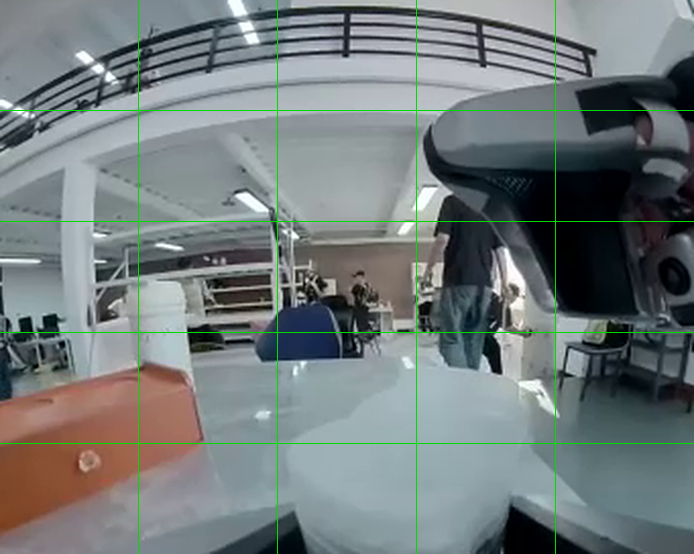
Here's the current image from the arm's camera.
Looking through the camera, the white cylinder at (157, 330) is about forty-two centimetres away.
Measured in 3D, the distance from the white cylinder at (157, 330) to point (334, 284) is five hundred seventy-two centimetres.
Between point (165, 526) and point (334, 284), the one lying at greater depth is point (334, 284).
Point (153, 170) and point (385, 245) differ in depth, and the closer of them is point (153, 170).
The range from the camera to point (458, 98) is two hundred forty-two centimetres.
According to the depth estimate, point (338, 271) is six hundred fourteen centimetres from the camera.
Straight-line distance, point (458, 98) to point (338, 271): four hundred twelve centimetres.
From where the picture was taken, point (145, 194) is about four hundred thirty-seven centimetres away.
